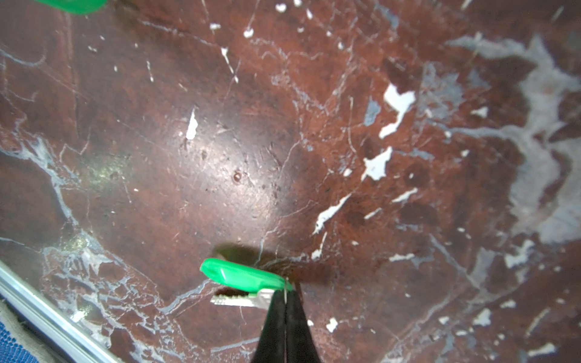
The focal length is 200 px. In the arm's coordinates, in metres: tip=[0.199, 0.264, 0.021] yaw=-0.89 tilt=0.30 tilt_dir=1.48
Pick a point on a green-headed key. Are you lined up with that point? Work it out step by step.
Green-headed key: at (241, 276)
Spot straight below the gripper: (286, 279)
Error right in the image ≈ -0.022 m
Error up in the image ≈ 0.003 m
Image right, in the arm's axes = (cos(yaw), sin(yaw)) = (cos(-0.89), sin(-0.89)) = (0.629, -0.777)
Image up, in the arm's axes = (-sin(yaw), cos(yaw)) = (0.777, 0.629)
Move = error right · image right + error up · image up = -0.022 · (0.629, -0.777) + 0.003 · (0.777, 0.629) = (-0.012, 0.019) m
New position = tip + move = (0.199, 0.264) + (-0.012, 0.019) = (0.187, 0.283) m
Length of the move = √((-0.012)² + 0.019²) = 0.022 m
Lined up (within 0.02 m)? 0.022 ≥ 0.02, so no
